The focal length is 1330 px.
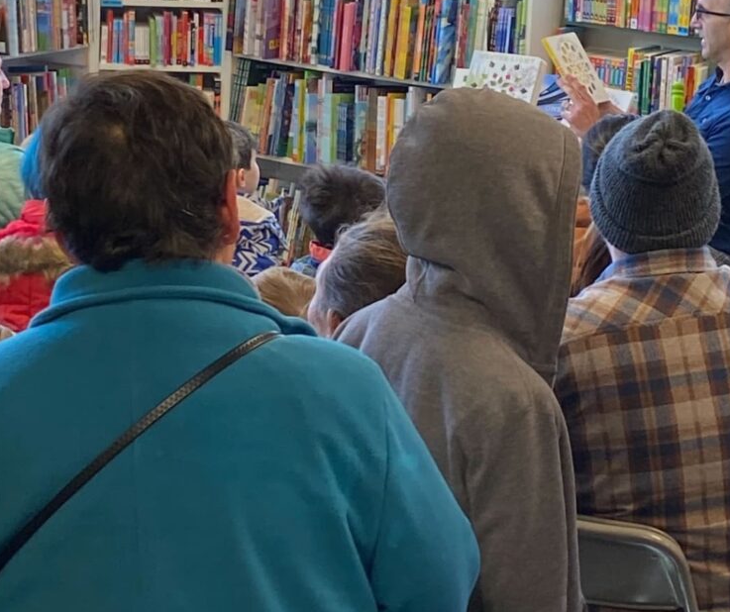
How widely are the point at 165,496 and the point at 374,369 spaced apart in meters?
0.22

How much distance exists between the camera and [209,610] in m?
1.14

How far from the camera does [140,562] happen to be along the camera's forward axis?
1134mm

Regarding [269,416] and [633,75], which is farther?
[633,75]

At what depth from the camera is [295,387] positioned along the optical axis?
116 centimetres

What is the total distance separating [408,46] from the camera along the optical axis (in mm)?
4924

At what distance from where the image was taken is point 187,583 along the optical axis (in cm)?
114

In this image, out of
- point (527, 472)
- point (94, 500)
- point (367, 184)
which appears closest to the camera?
point (94, 500)

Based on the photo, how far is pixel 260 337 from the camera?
117 centimetres

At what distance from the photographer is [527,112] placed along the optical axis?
169 centimetres

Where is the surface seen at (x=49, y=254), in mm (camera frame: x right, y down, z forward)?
(-582, -96, 2447)

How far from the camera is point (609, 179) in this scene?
2065 millimetres

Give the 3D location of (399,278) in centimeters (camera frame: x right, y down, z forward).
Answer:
(5, -4, 209)

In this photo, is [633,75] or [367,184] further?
[633,75]

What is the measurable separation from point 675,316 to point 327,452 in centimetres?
96

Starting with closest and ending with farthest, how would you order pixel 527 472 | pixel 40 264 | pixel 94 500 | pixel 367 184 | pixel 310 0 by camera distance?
pixel 94 500 < pixel 527 472 < pixel 40 264 < pixel 367 184 < pixel 310 0

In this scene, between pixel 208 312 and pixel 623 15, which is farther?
pixel 623 15

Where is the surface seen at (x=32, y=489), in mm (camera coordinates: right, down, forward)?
(-283, 156, 1137)

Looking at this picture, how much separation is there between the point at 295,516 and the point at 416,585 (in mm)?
153

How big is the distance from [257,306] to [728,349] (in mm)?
998

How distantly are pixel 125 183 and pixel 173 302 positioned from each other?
11cm

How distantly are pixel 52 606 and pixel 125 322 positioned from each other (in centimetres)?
25

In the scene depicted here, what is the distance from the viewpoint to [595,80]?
399 centimetres
